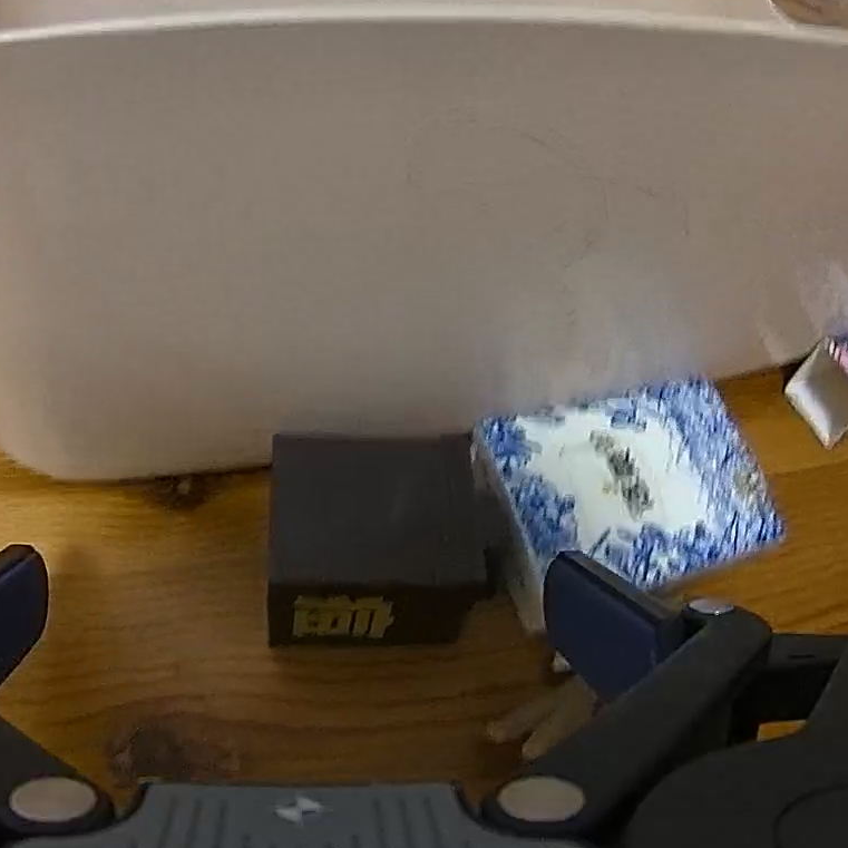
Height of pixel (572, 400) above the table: 2.2 cm
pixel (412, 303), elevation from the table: 6.3 cm
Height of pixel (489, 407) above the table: 2.5 cm
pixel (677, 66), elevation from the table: 11.1 cm
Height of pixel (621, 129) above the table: 9.9 cm
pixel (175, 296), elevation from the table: 7.0 cm
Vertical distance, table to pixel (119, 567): 0.0 cm
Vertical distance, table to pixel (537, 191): 8.7 cm
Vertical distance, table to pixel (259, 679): 0.0 cm
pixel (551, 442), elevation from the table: 2.2 cm
